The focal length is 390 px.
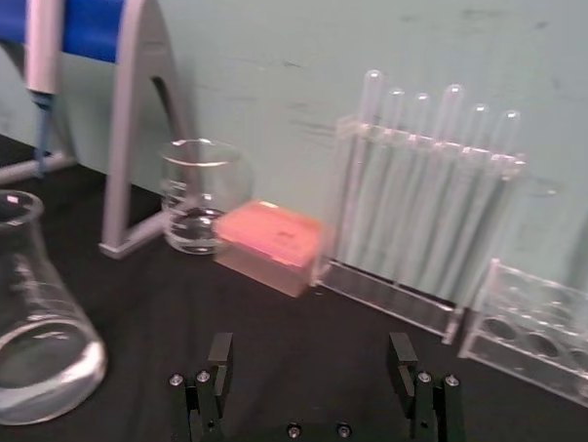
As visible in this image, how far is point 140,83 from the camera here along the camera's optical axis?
1.292 feet

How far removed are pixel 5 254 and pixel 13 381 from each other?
0.097 metres

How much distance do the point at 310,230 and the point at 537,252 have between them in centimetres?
23.0

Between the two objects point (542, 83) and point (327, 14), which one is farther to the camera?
point (327, 14)

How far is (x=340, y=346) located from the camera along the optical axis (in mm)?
357

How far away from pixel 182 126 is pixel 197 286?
0.199 m

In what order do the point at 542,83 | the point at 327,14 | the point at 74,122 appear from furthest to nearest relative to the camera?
the point at 74,122 > the point at 327,14 > the point at 542,83

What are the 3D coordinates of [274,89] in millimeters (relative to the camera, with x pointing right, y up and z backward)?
(-22, 151, -440)

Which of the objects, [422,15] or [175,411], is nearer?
[175,411]

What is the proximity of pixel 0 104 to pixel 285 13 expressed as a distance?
63.1 centimetres

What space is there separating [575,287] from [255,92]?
0.393 meters

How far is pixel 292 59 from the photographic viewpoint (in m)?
0.416

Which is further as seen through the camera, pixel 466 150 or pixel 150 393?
pixel 466 150

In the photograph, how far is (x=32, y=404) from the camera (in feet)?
0.851

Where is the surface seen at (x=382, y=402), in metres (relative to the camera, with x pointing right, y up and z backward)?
(0.072, -0.147, -0.309)

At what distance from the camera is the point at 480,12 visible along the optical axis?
0.321 m

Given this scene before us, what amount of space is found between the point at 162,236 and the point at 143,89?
7.09 inches

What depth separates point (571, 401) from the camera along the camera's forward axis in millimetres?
326

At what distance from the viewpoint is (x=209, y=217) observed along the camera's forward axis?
0.443 m

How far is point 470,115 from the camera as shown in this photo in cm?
35.3

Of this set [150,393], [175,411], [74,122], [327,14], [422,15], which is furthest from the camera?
[74,122]

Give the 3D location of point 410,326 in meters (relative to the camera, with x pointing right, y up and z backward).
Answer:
(0.118, -0.108, -0.390)

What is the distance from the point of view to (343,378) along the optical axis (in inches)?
12.87
